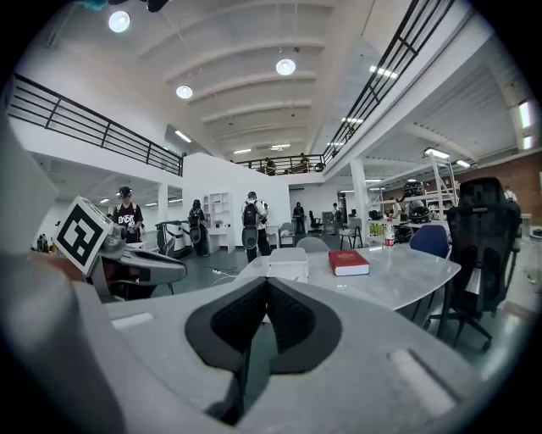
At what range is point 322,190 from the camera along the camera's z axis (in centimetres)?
566.6

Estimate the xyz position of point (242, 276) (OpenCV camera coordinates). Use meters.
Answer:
(-0.134, 0.328, 0.631)

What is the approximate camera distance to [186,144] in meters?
5.916

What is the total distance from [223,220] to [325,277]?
388.0cm

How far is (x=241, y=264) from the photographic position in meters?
2.696

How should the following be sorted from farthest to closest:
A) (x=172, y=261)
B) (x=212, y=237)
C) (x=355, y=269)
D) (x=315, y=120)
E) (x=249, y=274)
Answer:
1. (x=315, y=120)
2. (x=212, y=237)
3. (x=249, y=274)
4. (x=355, y=269)
5. (x=172, y=261)

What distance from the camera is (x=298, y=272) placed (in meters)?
0.575

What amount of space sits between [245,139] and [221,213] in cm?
548.7

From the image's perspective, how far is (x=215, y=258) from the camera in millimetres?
3103

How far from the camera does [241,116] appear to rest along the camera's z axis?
5.403 metres

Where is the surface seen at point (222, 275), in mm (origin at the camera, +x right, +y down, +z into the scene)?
(-842, 1115, 2164)

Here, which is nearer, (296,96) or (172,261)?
(172,261)

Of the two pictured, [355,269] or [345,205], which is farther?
[345,205]

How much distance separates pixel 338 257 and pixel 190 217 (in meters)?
3.822

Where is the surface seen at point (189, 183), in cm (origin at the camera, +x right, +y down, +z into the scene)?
(-288.5, -114.0, 420.7)

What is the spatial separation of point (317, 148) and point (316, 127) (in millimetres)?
2255

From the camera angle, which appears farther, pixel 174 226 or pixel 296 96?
pixel 296 96

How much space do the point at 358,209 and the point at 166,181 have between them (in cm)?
587.9

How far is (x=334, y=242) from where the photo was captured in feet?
12.695

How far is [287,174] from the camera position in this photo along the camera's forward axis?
5623 mm

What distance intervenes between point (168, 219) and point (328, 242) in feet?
17.715

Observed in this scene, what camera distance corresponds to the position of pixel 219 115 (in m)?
5.128

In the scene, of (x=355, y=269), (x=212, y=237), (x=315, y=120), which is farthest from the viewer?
(x=315, y=120)
